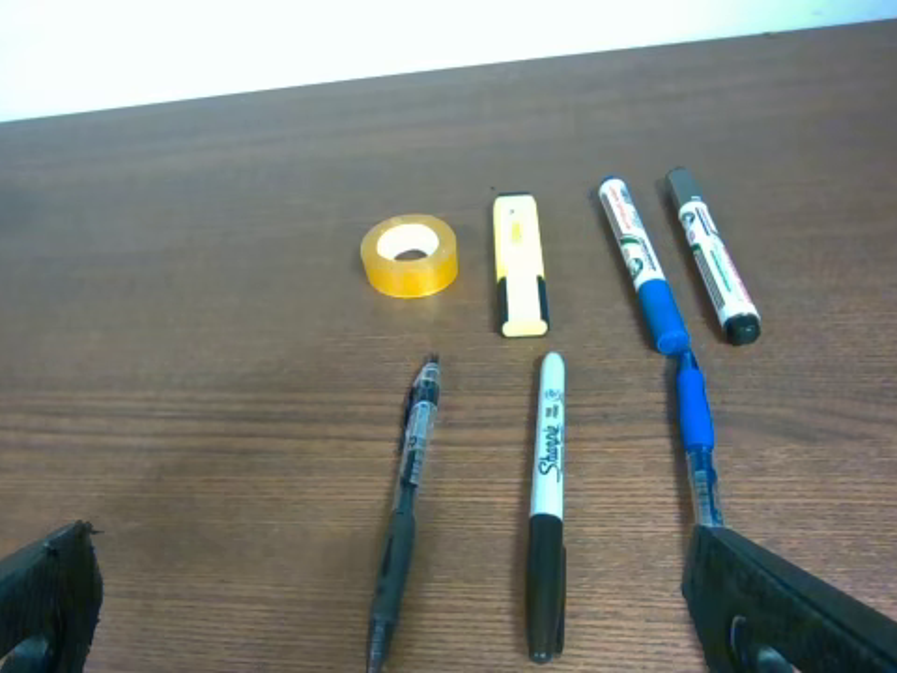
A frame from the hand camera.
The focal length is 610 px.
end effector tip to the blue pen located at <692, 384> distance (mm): 208
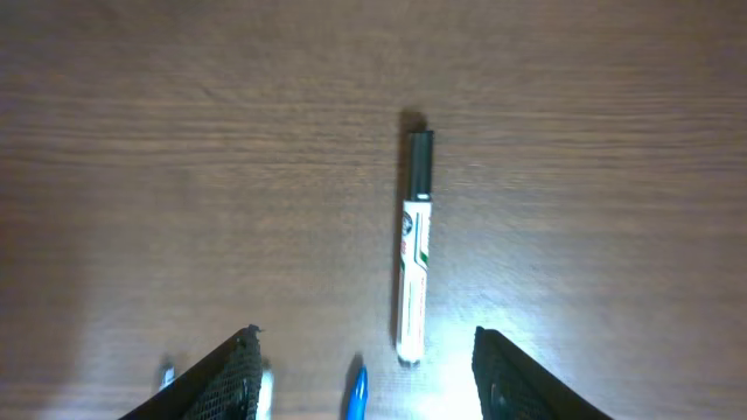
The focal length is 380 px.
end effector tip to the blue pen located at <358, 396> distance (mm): 160
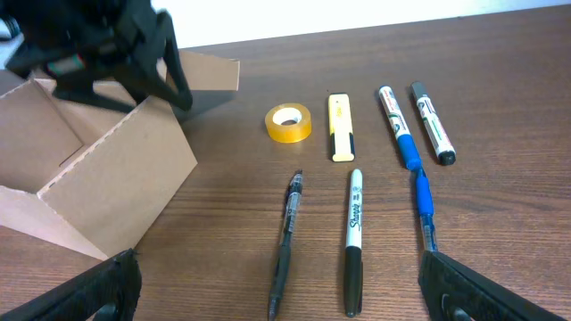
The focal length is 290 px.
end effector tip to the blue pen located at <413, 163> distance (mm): 226
